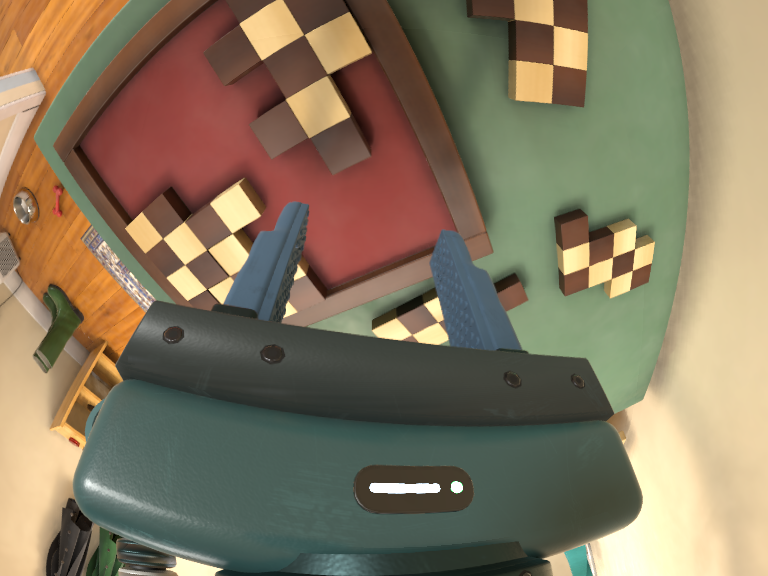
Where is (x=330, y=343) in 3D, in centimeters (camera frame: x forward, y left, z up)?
(6.4, 1.1, -1.1)

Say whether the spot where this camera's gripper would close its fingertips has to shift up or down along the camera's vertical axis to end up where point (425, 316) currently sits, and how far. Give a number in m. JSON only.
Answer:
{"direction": "down", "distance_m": 0.047}

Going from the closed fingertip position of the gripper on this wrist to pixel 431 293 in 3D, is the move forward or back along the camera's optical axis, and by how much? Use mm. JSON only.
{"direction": "forward", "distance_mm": 97}

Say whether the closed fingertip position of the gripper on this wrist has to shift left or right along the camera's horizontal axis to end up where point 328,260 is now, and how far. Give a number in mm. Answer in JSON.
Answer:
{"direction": "left", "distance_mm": 31}

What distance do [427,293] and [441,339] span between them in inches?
1.78

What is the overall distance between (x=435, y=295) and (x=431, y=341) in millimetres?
47

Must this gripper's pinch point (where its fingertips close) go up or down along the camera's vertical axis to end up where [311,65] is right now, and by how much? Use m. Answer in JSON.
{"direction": "up", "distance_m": 0.080}

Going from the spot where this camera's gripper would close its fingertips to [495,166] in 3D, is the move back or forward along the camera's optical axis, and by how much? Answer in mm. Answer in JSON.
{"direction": "forward", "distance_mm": 41}

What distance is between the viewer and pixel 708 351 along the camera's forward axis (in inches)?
9.48

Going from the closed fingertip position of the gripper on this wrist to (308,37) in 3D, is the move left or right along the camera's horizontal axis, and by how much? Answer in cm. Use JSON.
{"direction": "left", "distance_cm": 3.0}

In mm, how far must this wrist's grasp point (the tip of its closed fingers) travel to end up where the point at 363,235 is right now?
54

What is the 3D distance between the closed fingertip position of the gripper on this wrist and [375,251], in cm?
6.0

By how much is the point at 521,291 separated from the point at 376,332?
11.8cm

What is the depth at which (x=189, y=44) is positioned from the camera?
0.122 metres

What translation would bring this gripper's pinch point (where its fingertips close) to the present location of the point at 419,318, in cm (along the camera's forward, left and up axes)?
(10.3, -3.3, -4.8)

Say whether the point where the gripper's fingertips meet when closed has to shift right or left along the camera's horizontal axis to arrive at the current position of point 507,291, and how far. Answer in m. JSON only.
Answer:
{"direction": "right", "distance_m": 0.099}

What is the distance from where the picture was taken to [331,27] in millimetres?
118

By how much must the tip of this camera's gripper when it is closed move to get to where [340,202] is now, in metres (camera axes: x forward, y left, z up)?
(0.038, 0.020, 0.026)

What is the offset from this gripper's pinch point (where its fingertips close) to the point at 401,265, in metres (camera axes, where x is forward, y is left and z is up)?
(0.059, -0.016, -0.010)

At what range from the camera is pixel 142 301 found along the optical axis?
49.09 inches
